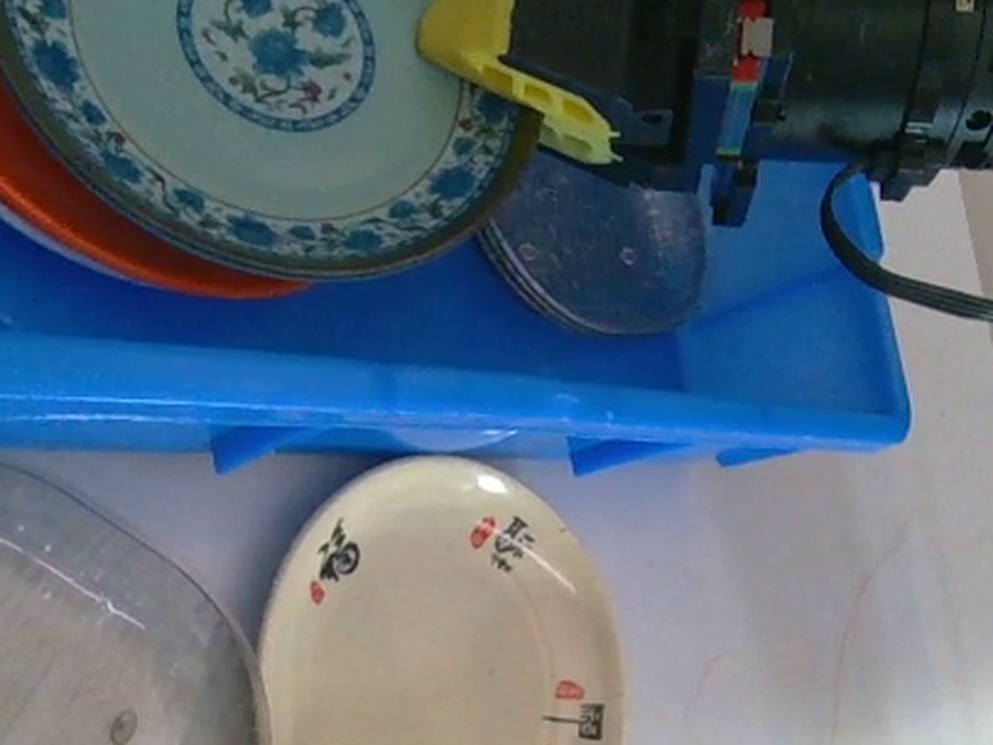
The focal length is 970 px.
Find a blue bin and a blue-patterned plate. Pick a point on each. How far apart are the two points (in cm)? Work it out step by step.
Blue bin: pixel (3, 346), depth ≈ 16.3 cm
Blue-patterned plate: pixel (216, 60), depth ≈ 25.9 cm
Offset in the image plane ≈ 9.3 cm
Depth offset = 25.9 − 16.3 = 9.6 cm
Total distance = √(offset in the image plane² + depth offset²) = √(9.3² + 9.6²) = 13.4 cm
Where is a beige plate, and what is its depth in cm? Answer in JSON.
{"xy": [440, 631], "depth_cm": 33.0}
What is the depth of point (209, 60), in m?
0.26
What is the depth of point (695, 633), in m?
0.42
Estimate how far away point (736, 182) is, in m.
0.28
